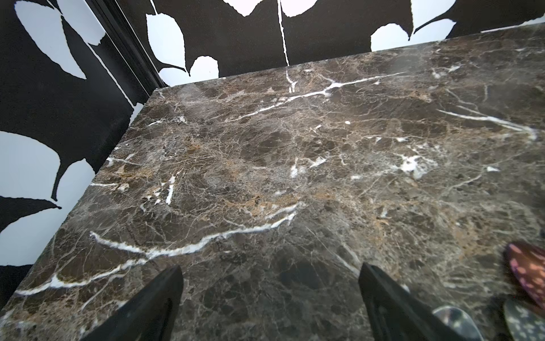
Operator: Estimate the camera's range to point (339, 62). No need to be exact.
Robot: 34 centimeters
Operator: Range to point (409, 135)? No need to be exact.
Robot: 22 centimeters
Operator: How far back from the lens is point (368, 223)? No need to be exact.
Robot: 17 centimeters
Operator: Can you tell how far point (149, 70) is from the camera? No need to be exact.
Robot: 40 centimeters
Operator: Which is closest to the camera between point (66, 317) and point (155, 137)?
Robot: point (66, 317)
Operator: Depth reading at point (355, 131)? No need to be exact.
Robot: 23 centimeters
